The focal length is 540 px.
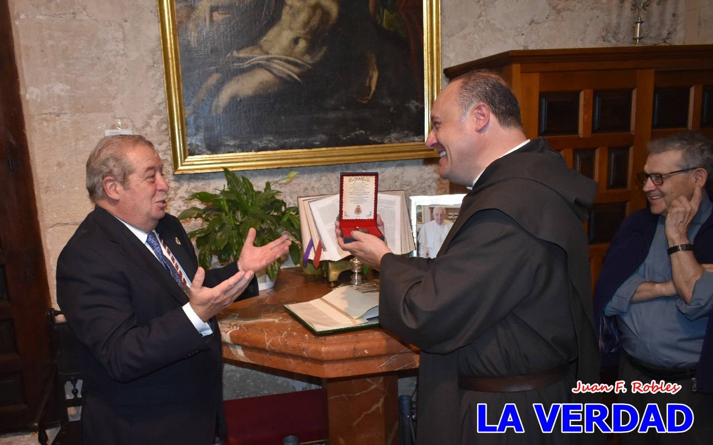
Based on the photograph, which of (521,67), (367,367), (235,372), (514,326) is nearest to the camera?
(514,326)

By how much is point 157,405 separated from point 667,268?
2381 millimetres

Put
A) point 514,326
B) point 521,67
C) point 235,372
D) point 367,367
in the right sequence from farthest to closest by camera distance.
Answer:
point 235,372, point 521,67, point 367,367, point 514,326

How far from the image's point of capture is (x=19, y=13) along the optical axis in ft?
10.5

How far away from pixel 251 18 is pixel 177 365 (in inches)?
89.5

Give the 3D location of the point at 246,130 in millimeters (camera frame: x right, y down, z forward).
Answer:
(-723, -604, 3553)

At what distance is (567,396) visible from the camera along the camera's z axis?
6.63 feet

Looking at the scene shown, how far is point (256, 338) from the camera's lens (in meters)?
2.49

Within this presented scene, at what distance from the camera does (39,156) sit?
3.36m

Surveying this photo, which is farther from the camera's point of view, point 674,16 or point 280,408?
point 674,16

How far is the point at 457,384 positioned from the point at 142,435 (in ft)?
3.91

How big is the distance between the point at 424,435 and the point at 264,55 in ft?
8.33

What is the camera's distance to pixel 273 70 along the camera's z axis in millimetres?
3531

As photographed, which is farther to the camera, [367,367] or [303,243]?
[303,243]

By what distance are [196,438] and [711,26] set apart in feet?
14.3

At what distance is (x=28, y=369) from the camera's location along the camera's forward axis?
344cm

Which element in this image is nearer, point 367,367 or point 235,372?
point 367,367

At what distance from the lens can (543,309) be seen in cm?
183

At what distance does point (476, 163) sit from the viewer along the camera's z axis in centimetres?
203

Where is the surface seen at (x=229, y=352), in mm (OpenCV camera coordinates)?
(-620, 632, 2635)

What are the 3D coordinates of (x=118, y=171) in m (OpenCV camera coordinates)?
(-0.94, -0.20, 2.13)

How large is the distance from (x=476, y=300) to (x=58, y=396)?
269cm

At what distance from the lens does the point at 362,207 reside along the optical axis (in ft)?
9.25
